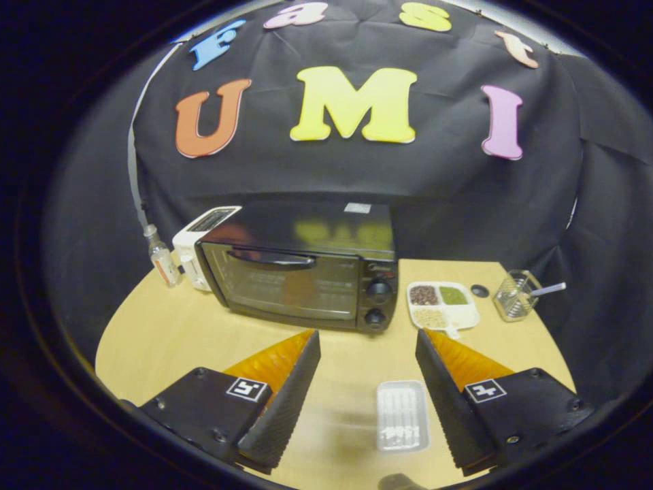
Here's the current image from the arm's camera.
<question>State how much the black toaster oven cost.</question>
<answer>I can't tell from the photo.</answer>
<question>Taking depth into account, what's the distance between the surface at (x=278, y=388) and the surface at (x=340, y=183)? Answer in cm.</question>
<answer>Around 60.6 cm.</answer>
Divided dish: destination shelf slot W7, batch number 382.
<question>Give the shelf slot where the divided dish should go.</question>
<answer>W7</answer>
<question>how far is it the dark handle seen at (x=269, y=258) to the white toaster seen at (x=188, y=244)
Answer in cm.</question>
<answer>Around 25.6 cm.</answer>
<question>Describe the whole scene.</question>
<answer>Two black and orange gripper jaws reach over a light wooden table in front of a dark cloth backdrop with large colorful letters. On the table are a black toaster oven with a white appliance beside it, a clear bottle, a divided dish of food, a glass container and a pale rectangular tray.</answer>
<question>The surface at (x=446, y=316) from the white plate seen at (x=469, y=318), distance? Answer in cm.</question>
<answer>Around 5.3 cm.</answer>
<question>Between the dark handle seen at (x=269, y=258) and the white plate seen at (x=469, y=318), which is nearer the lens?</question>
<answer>The dark handle.</answer>
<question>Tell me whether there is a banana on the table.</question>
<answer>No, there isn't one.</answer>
